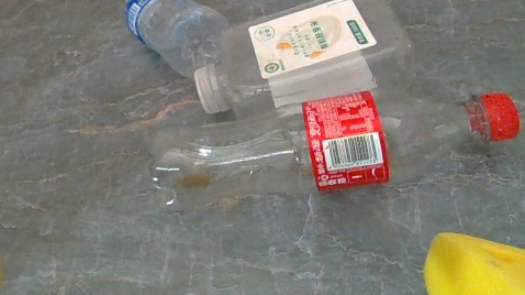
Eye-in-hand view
For the fingers to line up with the blue-cap bottle located at 168,30, the hand should shift 3.6cm left.
Measured at the fingertips, my distance to the flat orange-label bottle located at 311,46 is 25.7cm.
With respect to the fingers, the red-label bottle located at 338,145 is located on the right.
Along the camera's viewing axis, the red-label bottle located at 338,145 is 26.3cm out.
Along the tool axis, the blue-cap bottle located at 168,30 sits beyond the tool tip by 28.3cm.
